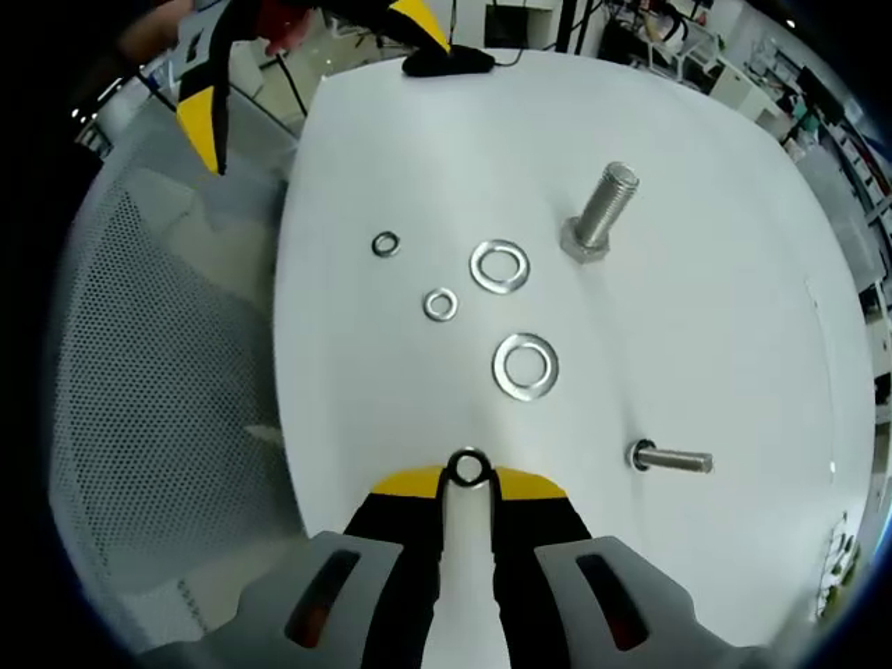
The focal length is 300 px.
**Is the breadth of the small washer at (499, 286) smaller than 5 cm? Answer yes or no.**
yes

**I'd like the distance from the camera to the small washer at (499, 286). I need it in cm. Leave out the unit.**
16.8

